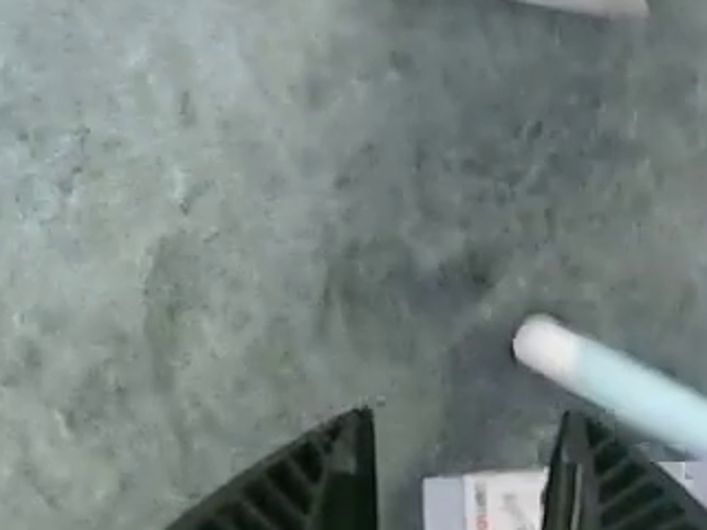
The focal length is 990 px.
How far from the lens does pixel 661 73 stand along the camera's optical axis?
0.804 ft

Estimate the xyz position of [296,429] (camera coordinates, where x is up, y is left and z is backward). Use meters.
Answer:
(-0.038, 0.013, -0.229)

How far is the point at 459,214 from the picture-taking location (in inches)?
9.51

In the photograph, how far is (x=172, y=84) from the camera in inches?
11.00

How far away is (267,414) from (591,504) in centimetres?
13.1

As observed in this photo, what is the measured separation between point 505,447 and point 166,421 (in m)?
0.080

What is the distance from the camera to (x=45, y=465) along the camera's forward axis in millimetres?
241

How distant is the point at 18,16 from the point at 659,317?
0.676 feet

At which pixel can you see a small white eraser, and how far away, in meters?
[483, 517], 0.198 meters

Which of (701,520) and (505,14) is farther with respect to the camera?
(505,14)

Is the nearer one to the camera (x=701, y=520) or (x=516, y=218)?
(x=701, y=520)

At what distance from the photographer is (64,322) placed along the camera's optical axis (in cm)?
25.6

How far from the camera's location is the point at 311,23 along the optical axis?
0.909ft

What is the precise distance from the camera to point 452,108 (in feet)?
0.836

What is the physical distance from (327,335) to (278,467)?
117mm

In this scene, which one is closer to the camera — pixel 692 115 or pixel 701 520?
pixel 701 520

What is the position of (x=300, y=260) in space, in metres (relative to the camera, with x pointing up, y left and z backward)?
(0.001, 0.013, -0.247)

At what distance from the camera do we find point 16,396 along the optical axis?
0.251m
